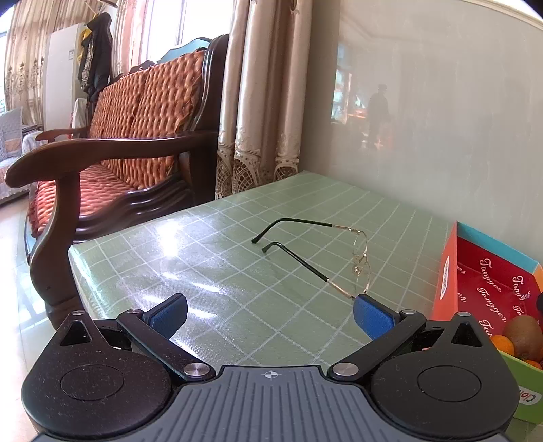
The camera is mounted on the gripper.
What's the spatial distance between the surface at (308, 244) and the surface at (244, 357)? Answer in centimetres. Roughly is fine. 17
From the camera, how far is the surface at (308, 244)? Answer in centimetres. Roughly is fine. 30
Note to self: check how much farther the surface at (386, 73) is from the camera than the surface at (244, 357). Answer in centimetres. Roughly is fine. 28
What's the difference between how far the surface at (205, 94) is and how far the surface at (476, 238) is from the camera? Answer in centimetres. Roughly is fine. 36
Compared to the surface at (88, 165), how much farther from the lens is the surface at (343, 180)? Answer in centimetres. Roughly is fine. 20
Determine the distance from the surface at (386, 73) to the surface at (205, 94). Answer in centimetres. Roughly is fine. 48
